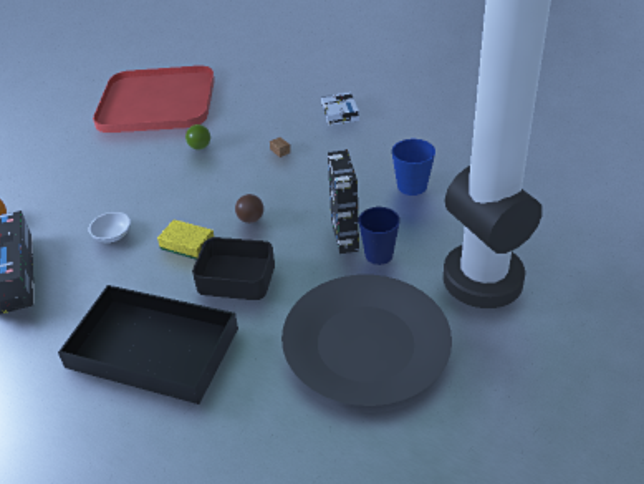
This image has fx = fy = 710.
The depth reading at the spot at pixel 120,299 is 4ft.
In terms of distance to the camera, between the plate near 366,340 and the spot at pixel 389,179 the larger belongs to the spot at pixel 389,179.
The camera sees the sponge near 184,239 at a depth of 4ft.
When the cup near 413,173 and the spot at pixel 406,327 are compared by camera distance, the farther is the cup near 413,173.
